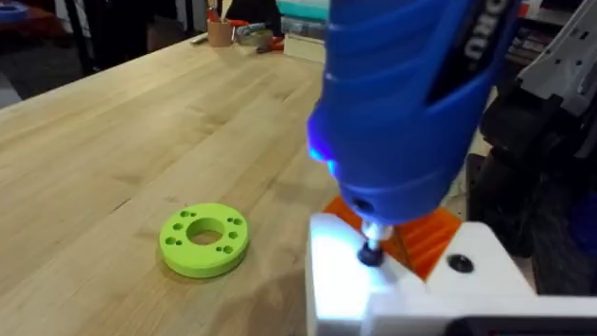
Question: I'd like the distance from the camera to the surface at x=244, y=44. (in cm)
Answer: 85.0 centimeters

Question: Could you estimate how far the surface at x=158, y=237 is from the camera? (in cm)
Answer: 35.4 centimeters

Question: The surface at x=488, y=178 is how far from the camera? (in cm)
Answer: 43.6 centimeters

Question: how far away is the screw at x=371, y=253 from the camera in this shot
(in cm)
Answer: 9.4 centimeters

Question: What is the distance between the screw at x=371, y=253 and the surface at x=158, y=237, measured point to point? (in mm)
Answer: 312 millimeters

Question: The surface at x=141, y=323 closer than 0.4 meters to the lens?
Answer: yep

